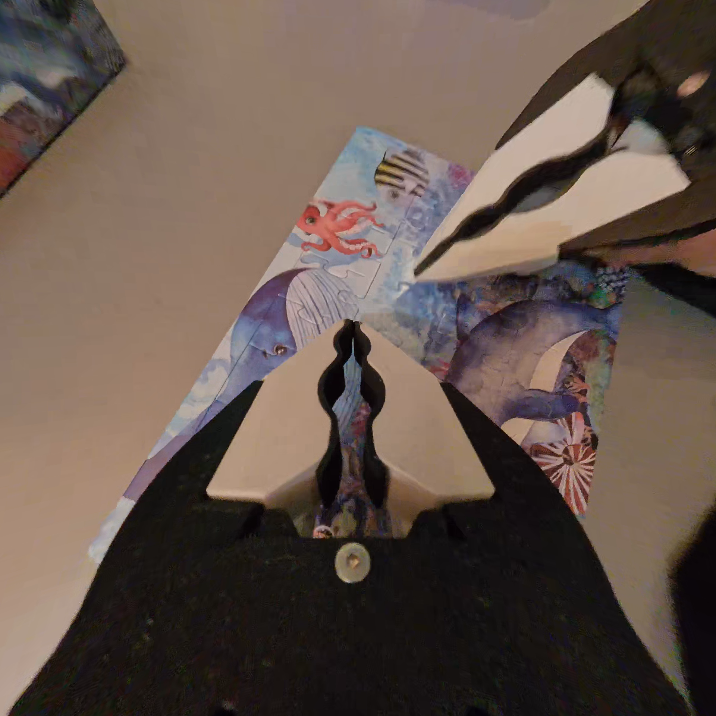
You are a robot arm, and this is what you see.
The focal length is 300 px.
[INFO] pixel (668, 495)/pixel (545, 87) closer to camera: pixel (545, 87)
[INFO] pixel (59, 510)/pixel (183, 460) closer to camera: pixel (183, 460)
[INFO] pixel (40, 472)/pixel (157, 174) closer to camera: pixel (40, 472)
